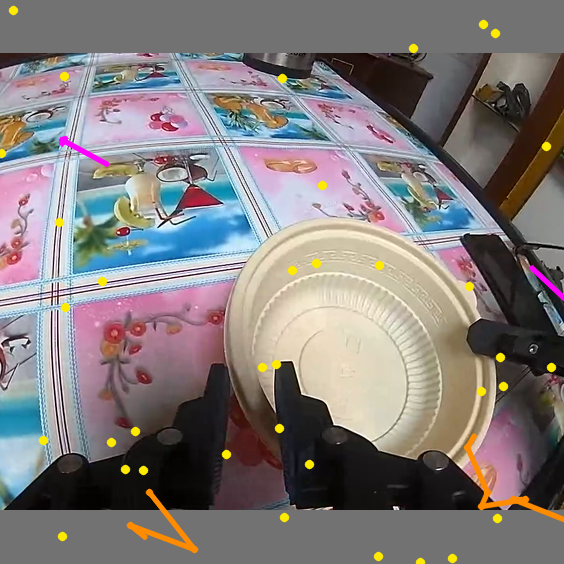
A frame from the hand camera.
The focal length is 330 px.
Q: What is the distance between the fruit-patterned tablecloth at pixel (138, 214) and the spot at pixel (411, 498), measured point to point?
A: roughly 225 mm
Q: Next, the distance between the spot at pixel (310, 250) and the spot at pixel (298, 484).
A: roughly 124 mm
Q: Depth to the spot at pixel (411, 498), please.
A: roughly 66 mm
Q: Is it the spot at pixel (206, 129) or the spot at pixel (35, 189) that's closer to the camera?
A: the spot at pixel (35, 189)
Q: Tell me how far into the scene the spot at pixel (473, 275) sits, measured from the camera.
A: roughly 283 mm
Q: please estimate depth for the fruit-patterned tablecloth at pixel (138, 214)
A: roughly 215 mm
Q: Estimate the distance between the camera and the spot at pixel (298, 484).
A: roughly 67 mm
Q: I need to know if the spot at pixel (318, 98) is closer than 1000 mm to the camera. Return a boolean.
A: true
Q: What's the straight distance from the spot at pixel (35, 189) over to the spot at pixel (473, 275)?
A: roughly 394 mm
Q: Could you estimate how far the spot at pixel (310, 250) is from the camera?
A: roughly 173 mm
